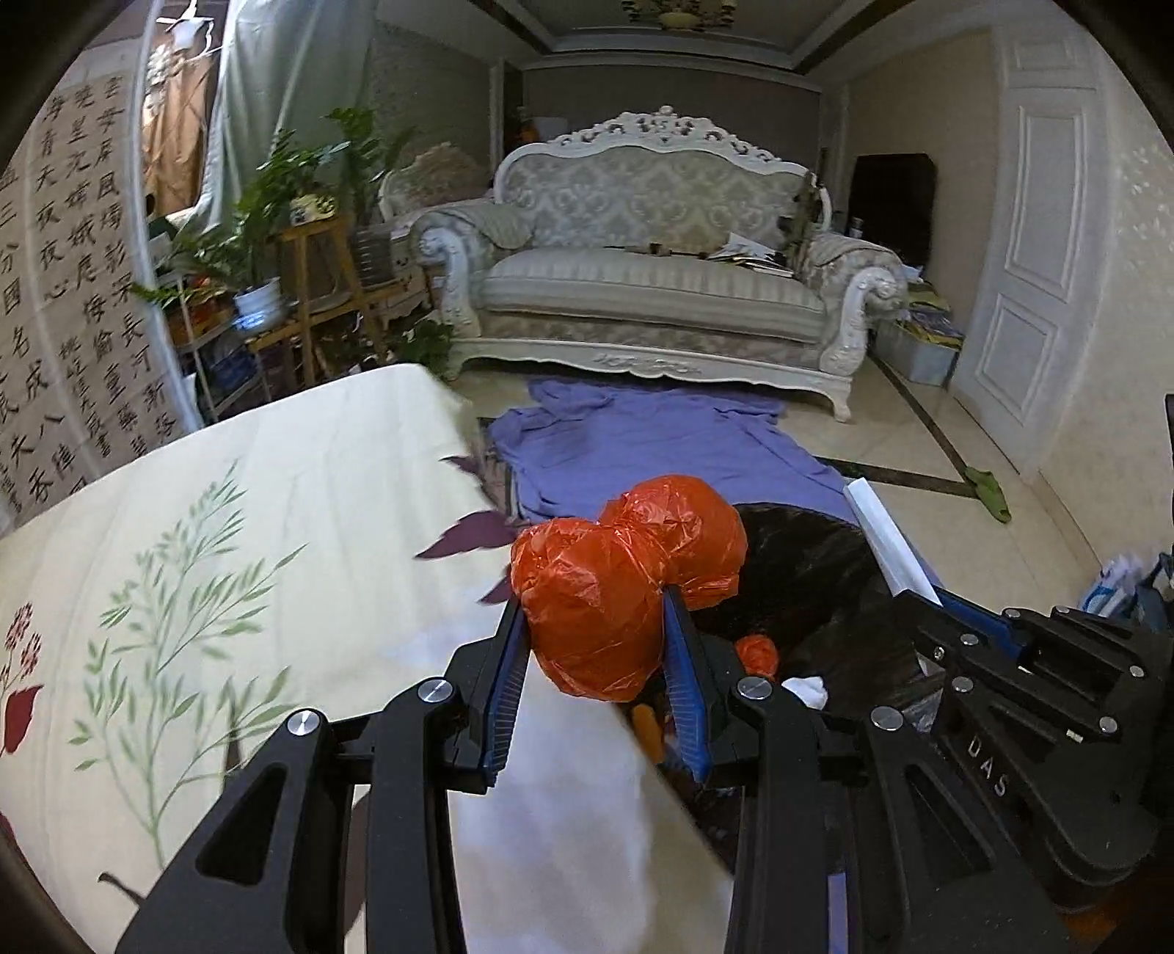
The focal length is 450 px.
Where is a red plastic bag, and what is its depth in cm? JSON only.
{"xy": [682, 511], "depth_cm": 12.7}
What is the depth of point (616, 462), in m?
1.300
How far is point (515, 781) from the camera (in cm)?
12.7
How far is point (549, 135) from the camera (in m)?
3.848
